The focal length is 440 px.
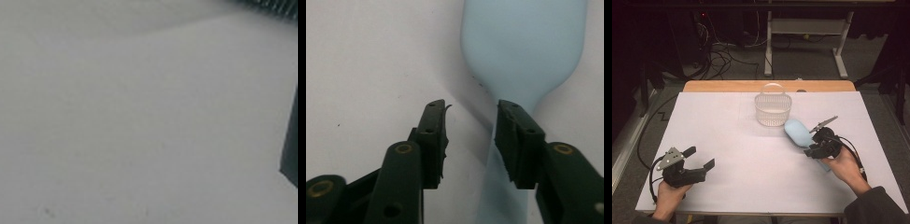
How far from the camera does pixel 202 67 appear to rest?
0.289 meters

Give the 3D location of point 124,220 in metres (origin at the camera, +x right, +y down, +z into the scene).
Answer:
(-0.011, 0.046, 0.181)

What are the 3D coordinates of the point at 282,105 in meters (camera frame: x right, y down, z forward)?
(0.080, -0.004, 0.282)

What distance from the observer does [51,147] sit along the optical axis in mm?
200

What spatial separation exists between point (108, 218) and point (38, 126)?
0.059 m

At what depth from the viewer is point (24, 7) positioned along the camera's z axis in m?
0.288

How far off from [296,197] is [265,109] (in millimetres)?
65

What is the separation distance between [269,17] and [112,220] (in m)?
0.257

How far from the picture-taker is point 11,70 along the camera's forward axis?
0.233 m

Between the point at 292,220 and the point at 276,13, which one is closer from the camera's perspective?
the point at 292,220

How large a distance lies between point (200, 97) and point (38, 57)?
9.8 centimetres

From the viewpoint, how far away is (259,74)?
301 millimetres

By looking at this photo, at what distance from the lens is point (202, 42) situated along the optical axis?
0.313 m

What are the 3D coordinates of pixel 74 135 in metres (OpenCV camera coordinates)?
(-0.037, 0.011, 0.210)

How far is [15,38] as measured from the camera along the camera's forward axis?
0.257 meters

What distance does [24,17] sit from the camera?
0.912 ft

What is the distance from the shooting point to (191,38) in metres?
0.314

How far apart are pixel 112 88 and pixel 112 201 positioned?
0.258ft

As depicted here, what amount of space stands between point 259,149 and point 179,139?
45mm
